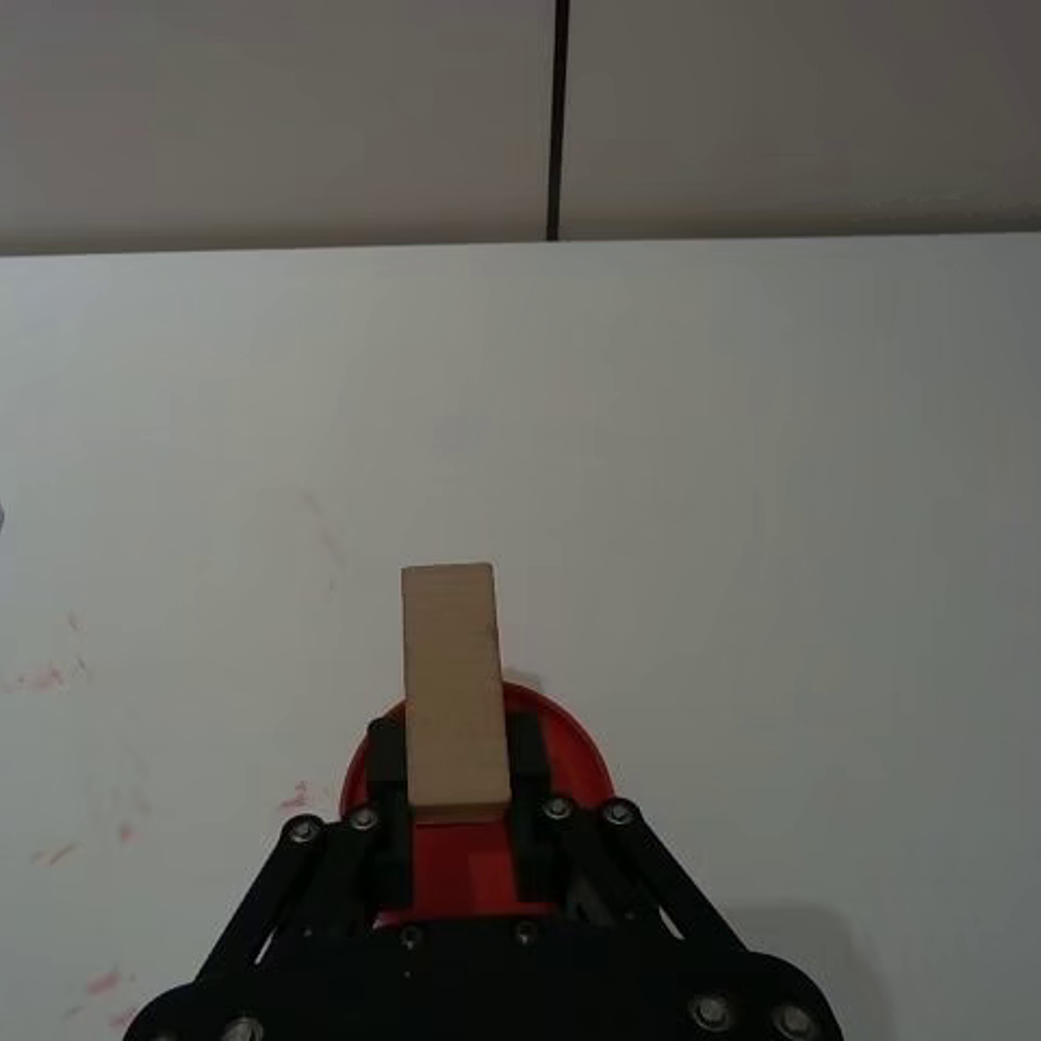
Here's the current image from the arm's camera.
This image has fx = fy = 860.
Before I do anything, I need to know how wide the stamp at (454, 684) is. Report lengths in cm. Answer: 1.9 centimetres
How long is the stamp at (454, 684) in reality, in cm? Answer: 4.9 centimetres
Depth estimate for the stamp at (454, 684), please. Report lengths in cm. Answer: 16.3 centimetres
